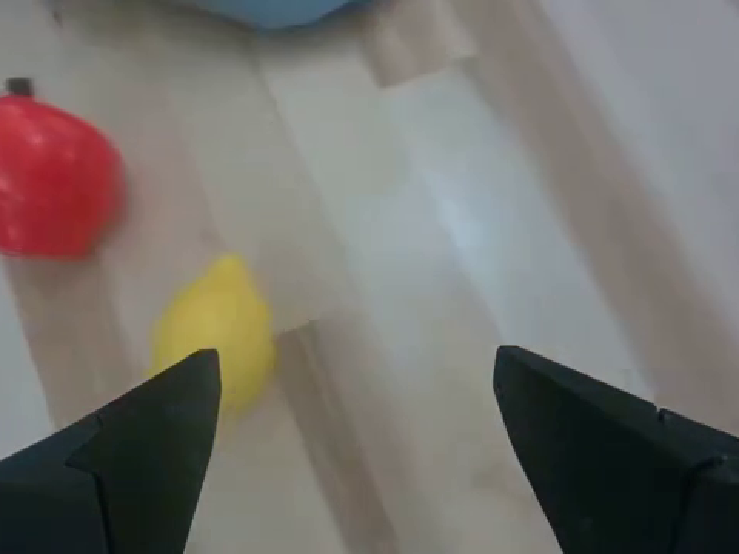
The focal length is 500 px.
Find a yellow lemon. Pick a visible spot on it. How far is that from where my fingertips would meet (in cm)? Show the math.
Where the fingertips would meet: at (359, 365), depth ≈ 10.9 cm
Yellow lemon: at (214, 316), depth ≈ 16.7 cm
Forward = object depth − fingertip depth = 16.7 − 10.9 = 5.8 cm
Right of the fingertips ≈ -4.3 cm
Down from the fingertips ≈ -0.6 cm
Total distance = √(forward² + right² + down²) = √(5.8² + (-4.3)² + (-0.6)²) = 7.2 cm
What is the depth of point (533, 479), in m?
0.092
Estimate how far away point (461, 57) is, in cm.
21.5
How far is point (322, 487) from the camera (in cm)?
18.8
